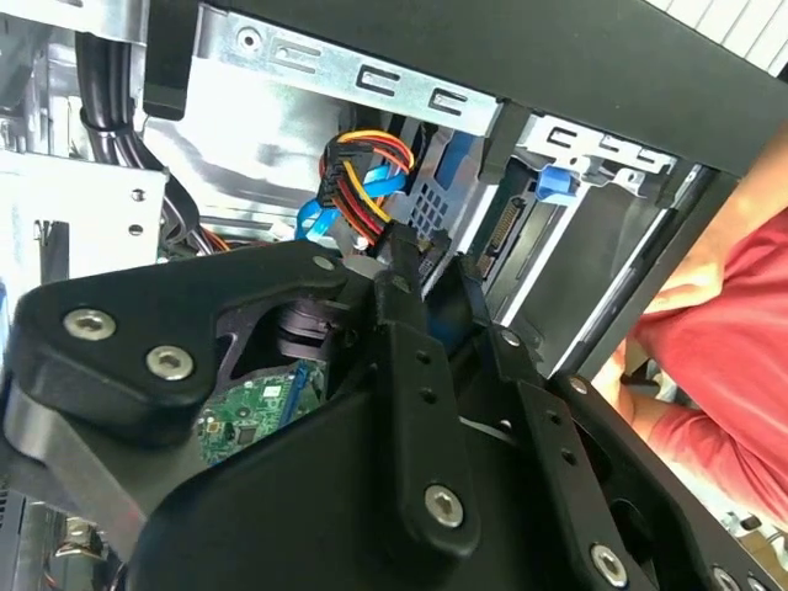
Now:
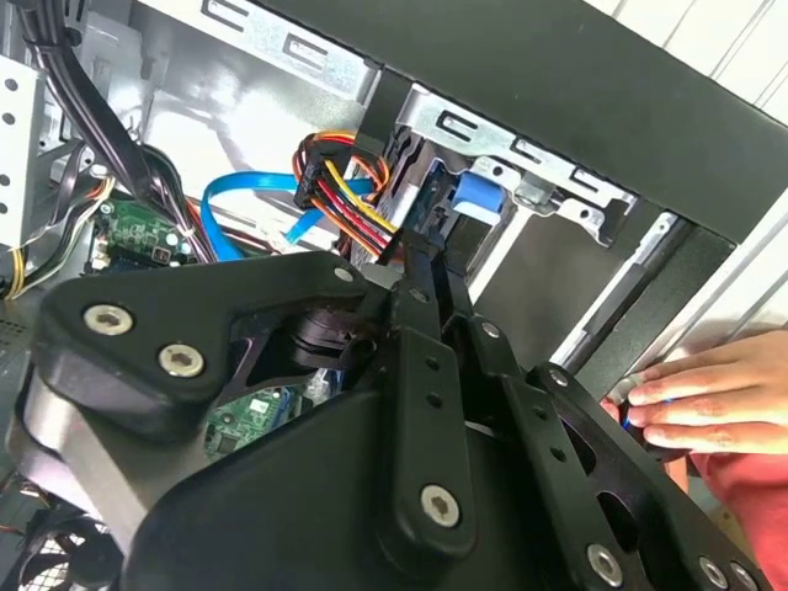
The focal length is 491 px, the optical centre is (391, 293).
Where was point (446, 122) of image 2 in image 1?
[554, 136]
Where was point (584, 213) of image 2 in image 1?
[630, 177]
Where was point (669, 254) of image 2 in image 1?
[697, 197]
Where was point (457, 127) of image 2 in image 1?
[562, 138]
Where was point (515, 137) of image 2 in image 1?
[603, 135]
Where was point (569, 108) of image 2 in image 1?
[649, 106]
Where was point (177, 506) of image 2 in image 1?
on the gripper
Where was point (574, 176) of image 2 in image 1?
[639, 155]
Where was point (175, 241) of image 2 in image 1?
hidden
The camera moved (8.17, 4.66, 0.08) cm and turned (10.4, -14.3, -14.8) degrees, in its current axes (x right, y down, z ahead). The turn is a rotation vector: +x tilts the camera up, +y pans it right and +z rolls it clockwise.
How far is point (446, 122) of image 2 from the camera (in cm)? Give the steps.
Same point in image 1: (554, 136)
Lens distortion: small
Corrected for the turn = (554, 136) rotated by (-10.4, 14.3, 14.8) degrees = (724, 282)
Shift in x = 724 - 446 = 278 px
Pixels from centre = 724 - 391 = 333 px
Depth = (focal length * move right - pixels from centre * move ahead) / shift = (491 * 8.17 - 333 * 0.08) / 278 = (4011.47 - 26.64) / 278 = 3984.83 / 278 = 14.3 cm
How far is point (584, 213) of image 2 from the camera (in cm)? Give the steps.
Same point in image 1: (630, 177)
Lens distortion: small
Corrected for the turn = (630, 177) rotated by (-10.4, 14.3, 14.8) degrees = (815, 348)
Shift in x = 815 - 584 = 231 px
Pixels from centre = 815 - 391 = 424 px
Depth = (focal length * move right - pixels from centre * move ahead) / shift = (491 * 8.17 - 424 * 0.08) / 231 = (4011.47 - 33.92) / 231 = 3977.55 / 231 = 17.2 cm
